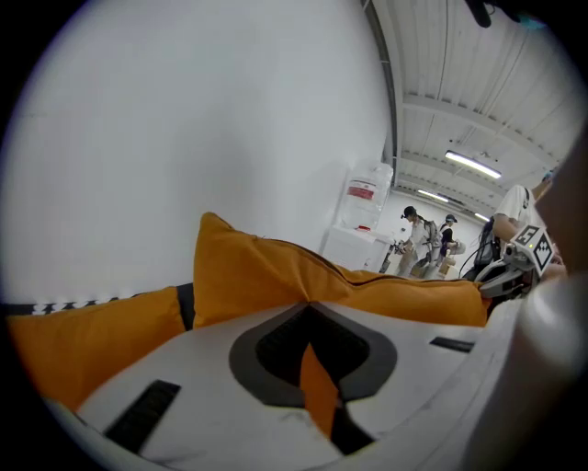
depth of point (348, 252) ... 81.1 cm
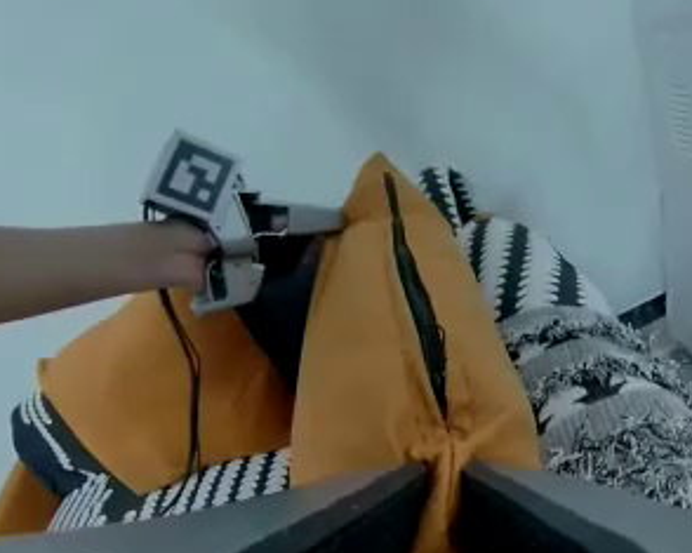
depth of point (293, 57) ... 53.4 cm
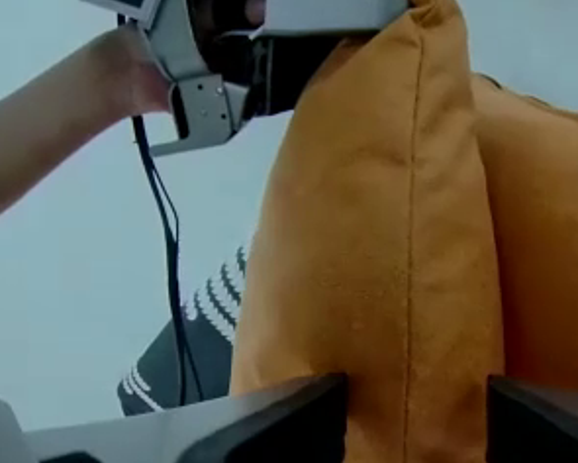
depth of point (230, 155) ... 62.9 cm
